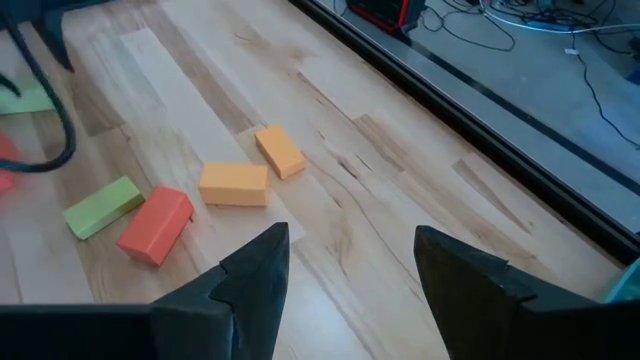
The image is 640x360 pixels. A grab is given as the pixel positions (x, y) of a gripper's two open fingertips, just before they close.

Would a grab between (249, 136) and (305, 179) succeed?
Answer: Yes

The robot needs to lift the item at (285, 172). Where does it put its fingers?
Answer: [[257, 163], [300, 144]]

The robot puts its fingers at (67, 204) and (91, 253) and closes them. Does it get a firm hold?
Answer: Yes

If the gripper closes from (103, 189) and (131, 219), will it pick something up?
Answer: Yes

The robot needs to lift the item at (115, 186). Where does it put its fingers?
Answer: [[67, 236], [143, 184]]

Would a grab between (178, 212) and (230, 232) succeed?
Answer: No

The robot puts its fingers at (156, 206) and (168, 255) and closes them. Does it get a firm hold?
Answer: No

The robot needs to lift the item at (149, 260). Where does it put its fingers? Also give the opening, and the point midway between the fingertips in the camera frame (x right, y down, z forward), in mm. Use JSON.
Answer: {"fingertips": [[121, 265], [189, 194]], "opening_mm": 82, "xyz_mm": [-151, 41, 291]}

